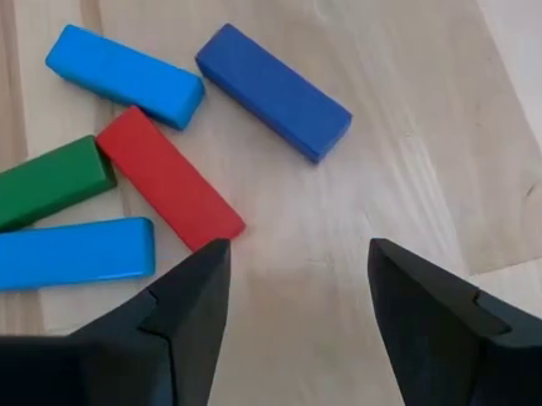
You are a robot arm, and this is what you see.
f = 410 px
For the red bar at (x=168, y=178), what's the left/right correction for the gripper? A rough figure will do. Answer in a sentence.

I need to move sideways to line up with the red bar at (x=168, y=178), and the move is 5 centimeters left.

For the green bar at (x=28, y=189), what's the left/right correction for the gripper? A rough figure will do. Answer in a sentence.

I need to move sideways to line up with the green bar at (x=28, y=189), and the move is 11 centimeters left.

For the light blue bar at (x=126, y=75), what's the left/right correction for the gripper? A rough figure will do. Answer in a sentence.

I need to move sideways to line up with the light blue bar at (x=126, y=75), and the move is 7 centimeters left.

How far sideways, vertically and forward or back is the dark blue bar at (x=273, y=90) from the tool tip? A rough figure will do. Answer in a sentence.

I can touch the dark blue bar at (x=273, y=90) with my fingertips by moving 0 centimeters left, 3 centimeters up and 9 centimeters forward.

Please report the up or down distance, in the wrist camera image, between the gripper's pointing line and the light blue bar at (x=126, y=75). A rough figure will do. Answer in a sentence.

The up/down offset of the light blue bar at (x=126, y=75) from the tool axis, in the gripper's own frame, is 4 centimeters up.

How far back from the lens is the green bar at (x=28, y=189)? A rough figure will do. Answer in a sentence.

The camera depth at the green bar at (x=28, y=189) is 18 centimeters.

